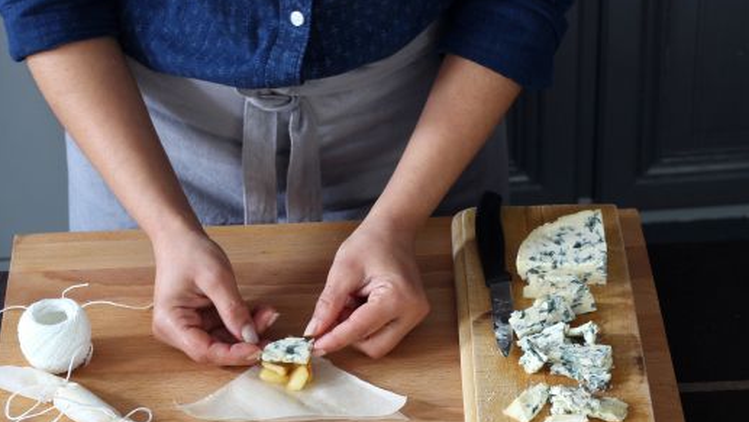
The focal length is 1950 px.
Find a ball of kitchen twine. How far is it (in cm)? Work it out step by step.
Location: (55, 335)
Edge pixels: (34, 303), (76, 367)
Size in pixels = √((76 - 34)² + (367 - 303)²) = 77 px
Actual size ≈ 6.5 cm
Distance = focal length × actual size / size in pixels = 1950 × 6.5 / 77 = 164.6 cm
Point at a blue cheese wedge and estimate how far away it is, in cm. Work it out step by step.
Location: (567, 248)
Edge pixels: (517, 260), (604, 241)
Size in pixels = √((604 - 517)² + (260 - 241)²) = 89 px
Actual size ≈ 7.9 cm
Distance = focal length × actual size / size in pixels = 1950 × 7.9 / 89 = 173.1 cm
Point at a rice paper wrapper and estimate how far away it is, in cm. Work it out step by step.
Location: (300, 403)
Edge pixels: (178, 406), (404, 398)
Size in pixels = √((404 - 178)² + (406 - 398)²) = 226 px
Actual size ≈ 18.9 cm
Distance = focal length × actual size / size in pixels = 1950 × 18.9 / 226 = 163.1 cm
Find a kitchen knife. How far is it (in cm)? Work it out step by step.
Location: (494, 266)
Edge pixels: (486, 192), (506, 356)
Size in pixels = √((506 - 486)² + (356 - 192)²) = 165 px
Actual size ≈ 14.7 cm
Distance = focal length × actual size / size in pixels = 1950 × 14.7 / 165 = 173.7 cm
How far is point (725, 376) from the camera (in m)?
1.692
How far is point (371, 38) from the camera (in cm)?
179.0
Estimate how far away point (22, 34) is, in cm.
176.5
